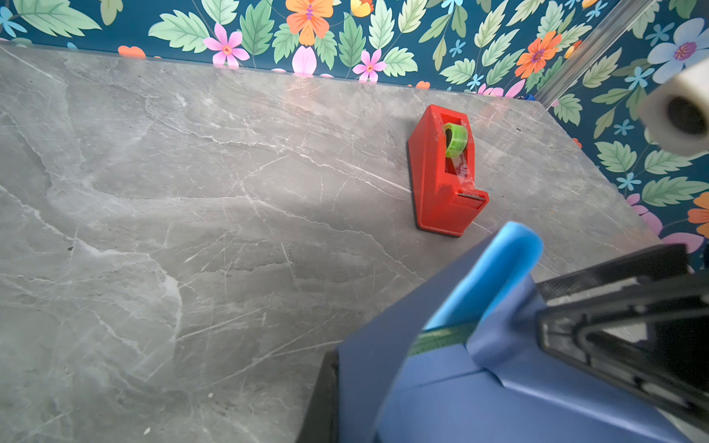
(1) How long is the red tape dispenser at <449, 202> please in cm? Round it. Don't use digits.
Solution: Sixteen centimetres
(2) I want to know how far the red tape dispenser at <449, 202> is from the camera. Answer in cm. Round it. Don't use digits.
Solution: Twenty-seven centimetres
